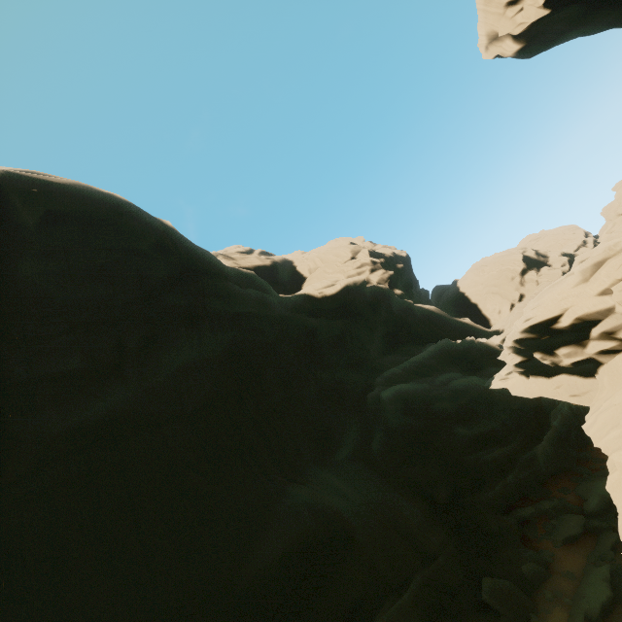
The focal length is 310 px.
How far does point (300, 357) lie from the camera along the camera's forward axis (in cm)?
2486

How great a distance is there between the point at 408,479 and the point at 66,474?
17707 mm

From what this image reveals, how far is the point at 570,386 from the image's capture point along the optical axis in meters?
11.2

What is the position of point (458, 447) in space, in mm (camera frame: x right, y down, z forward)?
(7516, 6970, 15875)

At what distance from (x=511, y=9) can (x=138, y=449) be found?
112ft

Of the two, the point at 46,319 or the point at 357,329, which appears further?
the point at 357,329

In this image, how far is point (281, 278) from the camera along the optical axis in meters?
59.3

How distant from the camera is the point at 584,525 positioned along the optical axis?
1644 centimetres

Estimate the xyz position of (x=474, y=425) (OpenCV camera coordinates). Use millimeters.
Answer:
(8203, 5720, 15578)

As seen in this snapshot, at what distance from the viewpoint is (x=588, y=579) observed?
13375 mm

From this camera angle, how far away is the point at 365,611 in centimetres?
1058

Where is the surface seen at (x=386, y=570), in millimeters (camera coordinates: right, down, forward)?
(2916, 10064, 12039)

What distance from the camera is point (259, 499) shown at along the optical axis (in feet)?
46.0

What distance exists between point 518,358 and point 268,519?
11.9 meters

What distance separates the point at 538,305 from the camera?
9.73 m

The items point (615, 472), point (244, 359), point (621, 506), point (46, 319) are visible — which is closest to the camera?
point (621, 506)

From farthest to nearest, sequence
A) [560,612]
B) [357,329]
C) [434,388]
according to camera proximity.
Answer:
1. [357,329]
2. [434,388]
3. [560,612]

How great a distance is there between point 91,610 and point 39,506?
3758mm

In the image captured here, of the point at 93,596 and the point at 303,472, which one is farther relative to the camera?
the point at 303,472

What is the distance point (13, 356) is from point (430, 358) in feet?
86.0

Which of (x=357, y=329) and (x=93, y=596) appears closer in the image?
(x=93, y=596)

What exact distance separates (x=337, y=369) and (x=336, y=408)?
4683mm

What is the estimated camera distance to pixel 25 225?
59.2 feet
